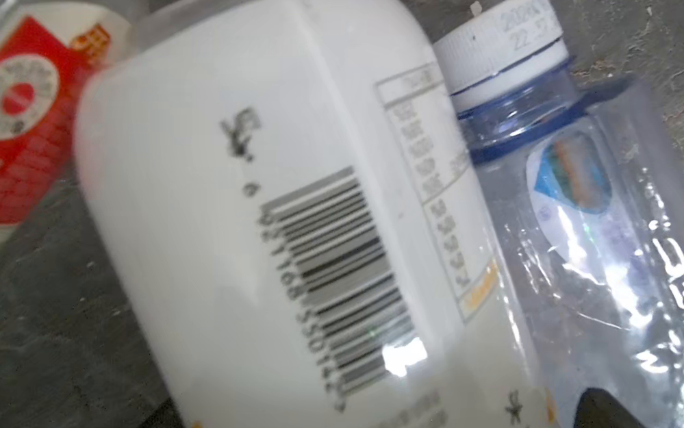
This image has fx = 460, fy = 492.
> please estimate depth for the point at (x=312, y=72)
In inches, please.
2.4
> What distance separates the point at (x=422, y=279) from the point at (x=357, y=245)? In inches, please.
0.4
> For this photo, is the point at (x=675, y=91) or the point at (x=422, y=279) closer to the camera?
point at (x=422, y=279)
> How far from the camera would you say the point at (x=357, y=245) is? In inches, please.
2.5
> How far off is the point at (x=355, y=164) from the point at (x=675, y=91)? In inches, please.
6.5
> So how far away from us is the point at (x=355, y=164) in this picture? In inches, please.
2.4
> Would the point at (x=309, y=215) be more than 4 inches from the camera in this shot?
No
